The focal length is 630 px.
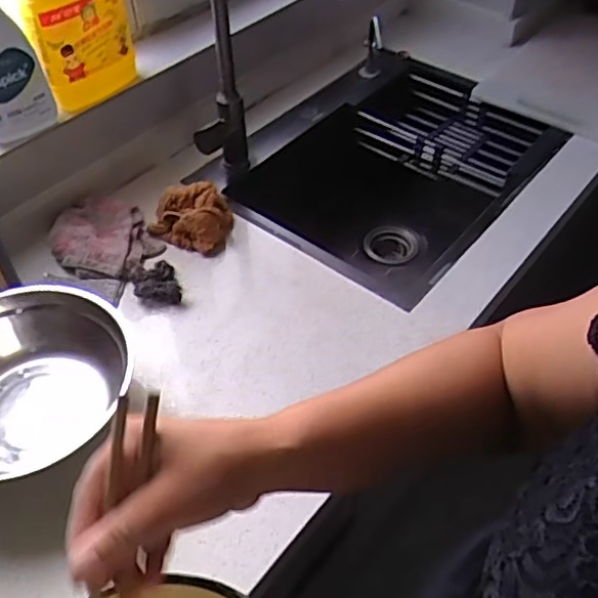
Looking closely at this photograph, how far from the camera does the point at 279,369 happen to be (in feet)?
2.695

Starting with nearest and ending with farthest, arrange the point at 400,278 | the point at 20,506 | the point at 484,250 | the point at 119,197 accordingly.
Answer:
the point at 20,506 < the point at 484,250 < the point at 119,197 < the point at 400,278

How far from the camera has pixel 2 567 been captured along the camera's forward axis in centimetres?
63.7

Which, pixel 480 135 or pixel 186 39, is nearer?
pixel 186 39

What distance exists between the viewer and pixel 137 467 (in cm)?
34.1

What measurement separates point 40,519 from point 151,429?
0.378m

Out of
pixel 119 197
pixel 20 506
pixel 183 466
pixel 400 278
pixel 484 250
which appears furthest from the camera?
pixel 400 278

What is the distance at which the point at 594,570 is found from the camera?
0.252m

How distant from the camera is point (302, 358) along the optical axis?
84.0cm

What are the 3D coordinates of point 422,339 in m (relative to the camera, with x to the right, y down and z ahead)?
(0.167, 0.055, 0.849)

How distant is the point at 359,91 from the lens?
1.204 m

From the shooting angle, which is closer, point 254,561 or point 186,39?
point 254,561

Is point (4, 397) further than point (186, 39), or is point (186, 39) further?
point (186, 39)

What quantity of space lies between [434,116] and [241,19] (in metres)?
0.414

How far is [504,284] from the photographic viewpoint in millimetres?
917

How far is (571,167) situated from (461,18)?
381mm

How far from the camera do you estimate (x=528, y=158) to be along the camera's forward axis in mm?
1107

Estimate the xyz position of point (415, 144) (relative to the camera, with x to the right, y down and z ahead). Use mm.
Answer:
(223, -296, 1206)

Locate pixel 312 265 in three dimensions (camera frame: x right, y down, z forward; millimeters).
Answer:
(21, -50, 945)

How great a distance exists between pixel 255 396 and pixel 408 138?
658 mm

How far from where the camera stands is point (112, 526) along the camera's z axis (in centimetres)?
32.6

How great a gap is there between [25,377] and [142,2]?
62.1 centimetres

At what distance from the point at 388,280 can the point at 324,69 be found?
0.437m
